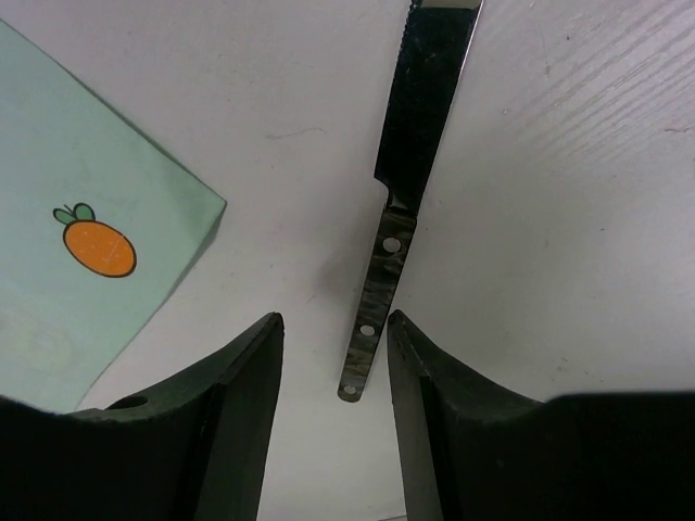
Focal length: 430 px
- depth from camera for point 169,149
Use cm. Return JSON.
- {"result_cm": 15.4}
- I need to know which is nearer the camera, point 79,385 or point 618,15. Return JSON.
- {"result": "point 618,15"}
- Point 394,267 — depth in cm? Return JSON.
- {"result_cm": 16.3}
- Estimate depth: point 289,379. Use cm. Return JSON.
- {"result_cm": 23.0}
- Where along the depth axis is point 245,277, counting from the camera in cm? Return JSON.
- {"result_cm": 18.8}
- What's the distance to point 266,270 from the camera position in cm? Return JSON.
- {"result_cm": 18.3}
